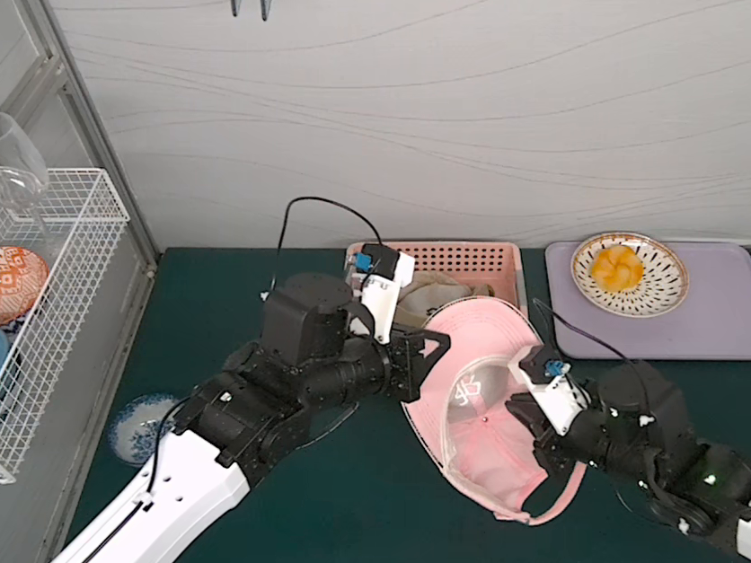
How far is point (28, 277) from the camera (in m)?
0.728
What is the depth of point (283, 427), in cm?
50.9
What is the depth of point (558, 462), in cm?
69.0
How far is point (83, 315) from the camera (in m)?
0.720
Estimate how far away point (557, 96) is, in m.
1.011
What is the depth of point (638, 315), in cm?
112.3
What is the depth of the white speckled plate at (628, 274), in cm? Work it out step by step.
Physical size ≈ 20.1 cm
Edges: (571, 274), (686, 274)
Size in pixels = 686 - 571 = 115 px
Focal length ≈ 660 px
Distance = focal length × physical size / size in pixels = 660 × 20.1 / 115 = 115.4 cm
